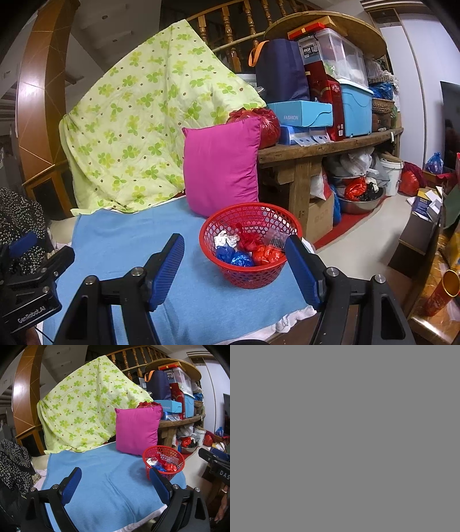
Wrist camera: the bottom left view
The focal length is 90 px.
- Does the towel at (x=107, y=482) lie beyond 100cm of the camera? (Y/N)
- N
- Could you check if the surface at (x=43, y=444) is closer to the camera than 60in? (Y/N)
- Y
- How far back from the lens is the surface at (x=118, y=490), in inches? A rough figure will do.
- About 16in
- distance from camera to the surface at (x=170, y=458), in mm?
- About 437mm
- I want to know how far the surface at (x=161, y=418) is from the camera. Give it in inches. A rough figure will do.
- About 28in
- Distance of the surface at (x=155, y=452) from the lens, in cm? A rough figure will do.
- About 52cm
